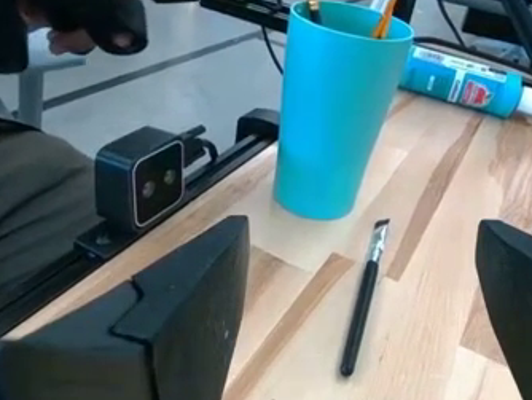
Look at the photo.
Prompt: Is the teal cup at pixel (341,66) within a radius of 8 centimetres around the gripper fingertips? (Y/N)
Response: N

